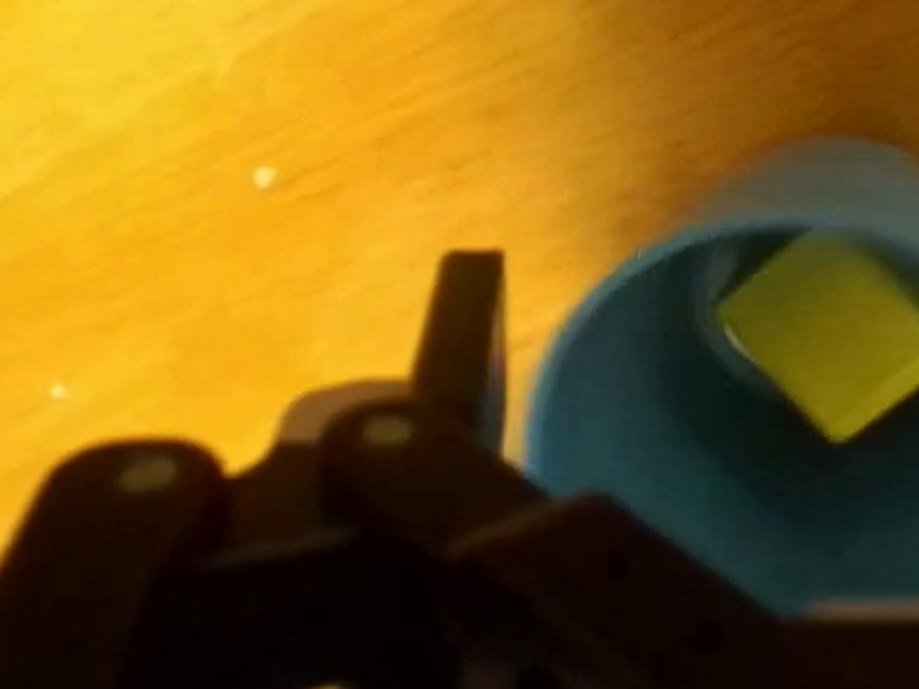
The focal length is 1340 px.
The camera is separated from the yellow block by 246mm.
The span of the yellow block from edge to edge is 36mm.
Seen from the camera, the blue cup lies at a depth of 249mm.
